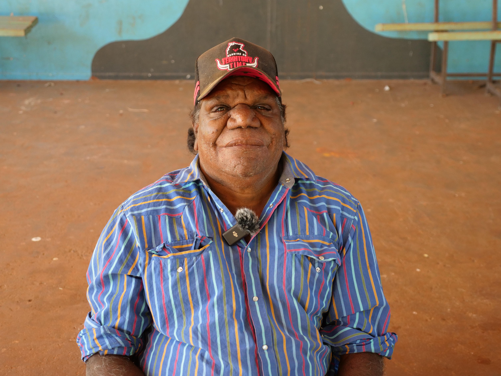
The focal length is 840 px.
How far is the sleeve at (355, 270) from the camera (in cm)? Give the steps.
Edges: (356, 215), (391, 355)
Physical size: about 30.6 cm
Size in the image = sqrt((391 - 356)^2 + (355 - 215)^2) = 144 px
Depth = focal length * physical size / size in the image = 840 * 30.6 / 144 = 178.5 cm
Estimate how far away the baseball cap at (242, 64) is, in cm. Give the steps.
Edges: (195, 70), (277, 70)
Physical size: about 16.0 cm
Size in the image = 277 - 195 = 82 px
Depth = focal length * physical size / size in the image = 840 * 16.0 / 82 = 163.9 cm
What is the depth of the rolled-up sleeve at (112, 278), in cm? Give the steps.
Edges: (123, 210), (100, 354)
Physical size: about 30.9 cm
Size in the image = sqrt((123 - 100)^2 + (354 - 210)^2) = 146 px
Depth = focal length * physical size / size in the image = 840 * 30.9 / 146 = 177.8 cm
